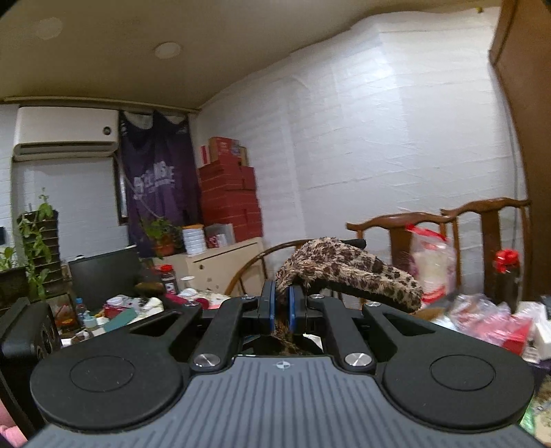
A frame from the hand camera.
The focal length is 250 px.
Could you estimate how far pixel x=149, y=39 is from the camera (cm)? 103.1 cm
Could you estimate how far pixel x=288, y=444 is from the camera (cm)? 3.2 cm
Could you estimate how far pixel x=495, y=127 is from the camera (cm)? 98.1 cm
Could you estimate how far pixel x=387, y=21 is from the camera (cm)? 111.7 cm
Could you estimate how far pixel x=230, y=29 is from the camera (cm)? 117.1 cm
